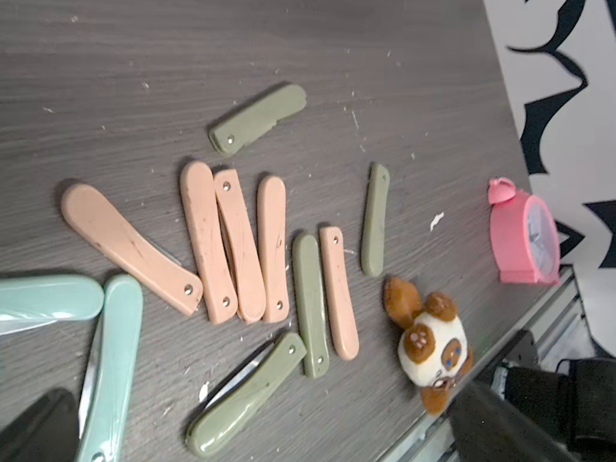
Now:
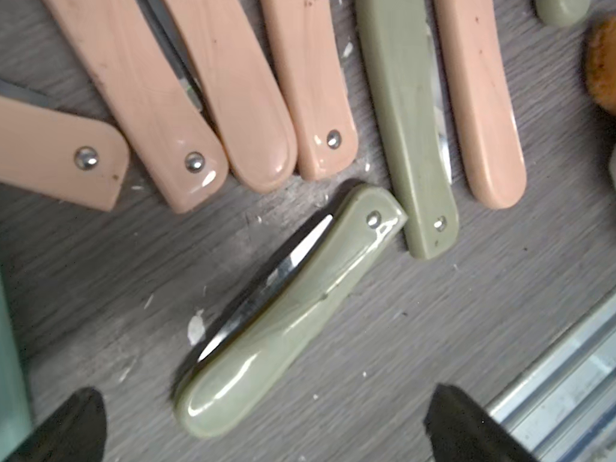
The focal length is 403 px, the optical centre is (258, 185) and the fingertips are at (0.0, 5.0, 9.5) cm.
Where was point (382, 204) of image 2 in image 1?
[296, 342]
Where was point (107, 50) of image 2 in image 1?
[208, 248]
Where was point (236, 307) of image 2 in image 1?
[224, 384]
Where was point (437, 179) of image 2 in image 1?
[320, 335]
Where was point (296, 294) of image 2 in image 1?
[254, 381]
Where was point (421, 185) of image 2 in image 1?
[313, 337]
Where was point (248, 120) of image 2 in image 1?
[249, 288]
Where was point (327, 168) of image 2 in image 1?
[275, 319]
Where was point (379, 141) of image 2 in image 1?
[296, 312]
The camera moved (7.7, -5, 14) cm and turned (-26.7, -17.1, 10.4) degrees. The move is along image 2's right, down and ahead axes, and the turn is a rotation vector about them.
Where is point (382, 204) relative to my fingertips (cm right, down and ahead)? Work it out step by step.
Same point in image 1: (296, 342)
Lens distortion: small, but non-square pixels can throw off triangulation
Depth: about 14.0 cm
Right of the camera = (x - centre x) * depth / focal length = (382 - 258) * 14.0 / 403 = 4.3 cm
Down from the camera = (y - centre y) * depth / focal length = (204 - 185) * 14.0 / 403 = 0.7 cm
Offset = (right, down, depth) - fingertips = (4.3, 0.7, 14.0) - (0.0, 5.0, 9.5) = (4.3, -4.3, 4.5) cm
Between the fingers? no
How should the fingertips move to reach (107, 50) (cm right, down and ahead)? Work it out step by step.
Same point in image 1: (208, 248)
Lens distortion: small
With the camera's turn undone = (208, 248) rotated by (26.7, 17.1, -10.4) degrees = (326, 52)
Shift in x = 326 - 107 = 219 px
Pixels from centre = 326 - 258 = 68 px
Depth = (focal length * move right - pixels from centre * move ahead) / shift = (403 * 7.7 - 68 * 14) / 219 = (3103.1 - 952) / 219 = 2151.1 / 219 = 9.8 cm
Right of the camera: about -3.7 cm
Down from the camera: about -3.1 cm
Offset = (right, down, depth) - fingertips = (-3.7, -3.1, 9.8) - (0.0, 5.0, 9.5) = (-3.7, -8.1, 0.3) cm
Between the fingers? no
